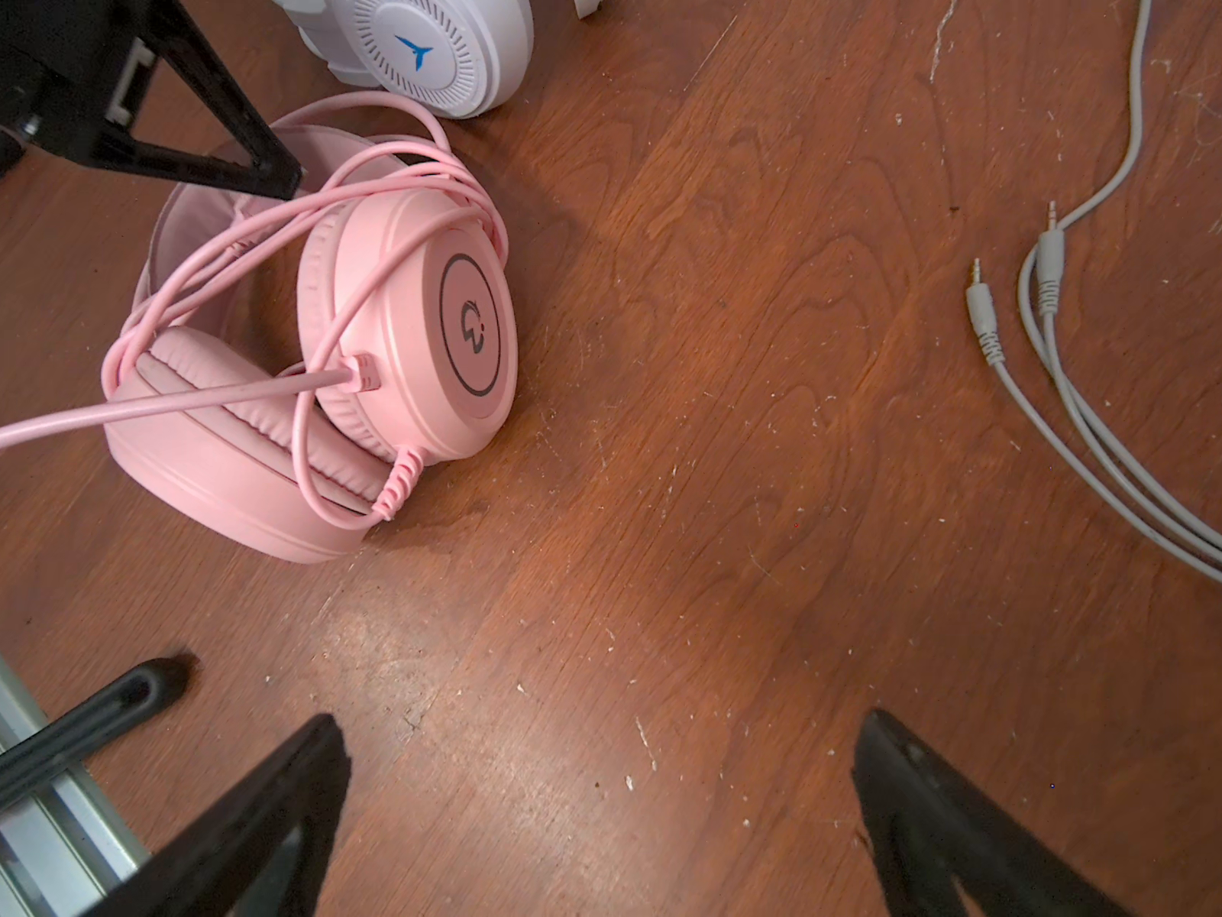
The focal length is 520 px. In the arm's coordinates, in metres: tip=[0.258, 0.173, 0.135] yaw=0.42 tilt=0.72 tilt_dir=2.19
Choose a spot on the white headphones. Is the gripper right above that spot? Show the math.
White headphones: at (433, 48)
Spot straight below the gripper: (641, 647)
Gap right in the picture ≈ -0.088 m
Gap up in the picture ≈ 0.256 m
Picture right, in the arm's axes = (cos(yaw), sin(yaw)) = (cos(0.42), sin(0.42)) = (0.913, 0.408)
Picture up, in the arm's axes = (-sin(yaw), cos(yaw)) = (-0.408, 0.913)
Move = gap right × picture right + gap up × picture up = -0.088 × (0.913, 0.408) + 0.256 × (-0.408, 0.913) = (-0.185, 0.198) m
Target = tip + move = (0.258, 0.173) + (-0.185, 0.198) = (0.073, 0.371) m
Distance to move = √((-0.185)² + 0.198²) = 0.271 m
Lined up (within 0.02 m)? 0.271 ≥ 0.02, so no
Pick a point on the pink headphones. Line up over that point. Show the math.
Pink headphones: at (410, 318)
Spot straight below the gripper: (641, 647)
Gap right in the picture ≈ -0.065 m
Gap up in the picture ≈ 0.104 m
Picture right, in the arm's axes = (cos(yaw), sin(yaw)) = (cos(0.42), sin(0.42)) = (0.913, 0.408)
Picture up, in the arm's axes = (-sin(yaw), cos(yaw)) = (-0.408, 0.913)
Move = gap right × picture right + gap up × picture up = -0.065 × (0.913, 0.408) + 0.104 × (-0.408, 0.913) = (-0.102, 0.068) m
Target = tip + move = (0.258, 0.173) + (-0.102, 0.068) = (0.156, 0.241) m
Distance to move = √((-0.102)² + 0.068²) = 0.123 m
Lined up before moving (within 0.02 m)? 0.123 ≥ 0.02, so no
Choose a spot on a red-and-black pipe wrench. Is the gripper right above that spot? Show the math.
Red-and-black pipe wrench: at (13, 770)
Spot straight below the gripper: (641, 647)
Gap right in the picture ≈ -0.290 m
Gap up in the picture ≈ -0.053 m
Picture right, in the arm's axes = (cos(yaw), sin(yaw)) = (cos(0.42), sin(0.42)) = (0.913, 0.408)
Picture up, in the arm's axes = (-sin(yaw), cos(yaw)) = (-0.408, 0.913)
Move = gap right × picture right + gap up × picture up = -0.290 × (0.913, 0.408) + (-0.053) × (-0.408, 0.913) = (-0.243, -0.167) m
Target = tip + move = (0.258, 0.173) + (-0.243, -0.167) = (0.015, 0.006) m
Distance to move = √((-0.243)² + (-0.167)²) = 0.295 m
Lined up (within 0.02 m)? 0.295 ≥ 0.02, so no
